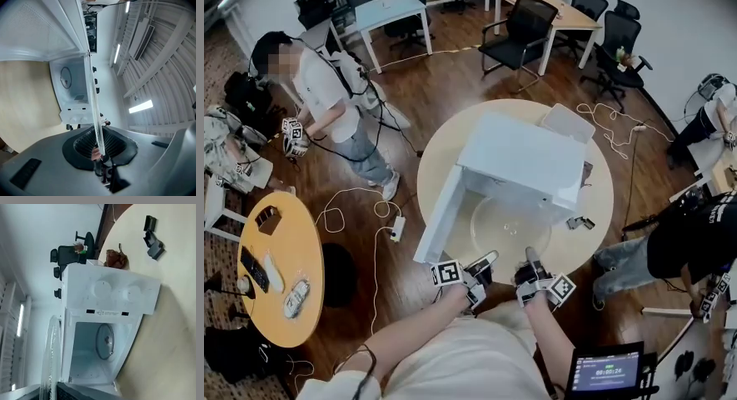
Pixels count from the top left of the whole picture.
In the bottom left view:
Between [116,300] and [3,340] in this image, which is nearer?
[116,300]

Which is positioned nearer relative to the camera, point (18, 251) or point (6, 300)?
point (18, 251)

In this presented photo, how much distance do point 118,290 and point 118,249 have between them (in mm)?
370

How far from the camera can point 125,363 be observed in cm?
39.6

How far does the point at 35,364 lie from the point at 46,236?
4.020 m

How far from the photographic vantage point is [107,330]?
0.501m

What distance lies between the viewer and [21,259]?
2562 mm

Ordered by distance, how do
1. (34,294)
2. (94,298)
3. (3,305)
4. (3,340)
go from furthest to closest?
(34,294) → (3,305) → (3,340) → (94,298)

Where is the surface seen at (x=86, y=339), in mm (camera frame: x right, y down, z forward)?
(-60, 209, 586)

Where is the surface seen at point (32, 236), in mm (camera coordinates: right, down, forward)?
(-1388, -1709, 2169)

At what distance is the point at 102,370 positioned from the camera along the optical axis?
0.451m

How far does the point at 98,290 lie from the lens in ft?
0.757

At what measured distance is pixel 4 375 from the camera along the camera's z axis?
190.1 cm

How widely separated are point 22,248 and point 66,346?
3127mm

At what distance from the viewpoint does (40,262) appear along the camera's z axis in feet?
9.294

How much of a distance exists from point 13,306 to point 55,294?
168.4 centimetres

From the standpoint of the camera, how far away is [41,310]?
3947 millimetres
